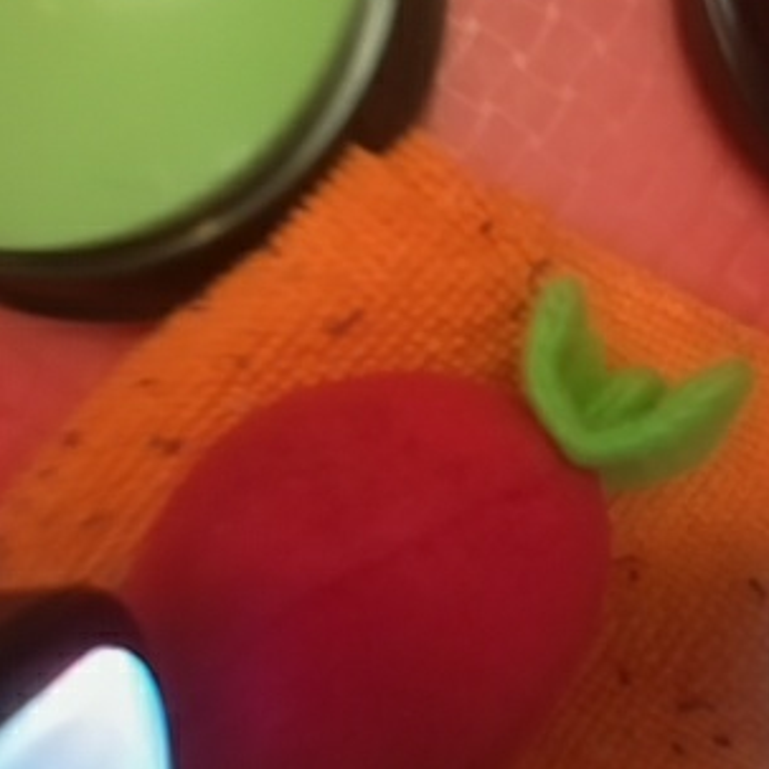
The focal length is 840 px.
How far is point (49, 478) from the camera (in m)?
0.100
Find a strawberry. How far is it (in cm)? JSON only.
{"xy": [379, 610], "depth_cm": 7.1}
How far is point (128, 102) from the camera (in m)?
0.085
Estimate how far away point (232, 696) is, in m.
0.072
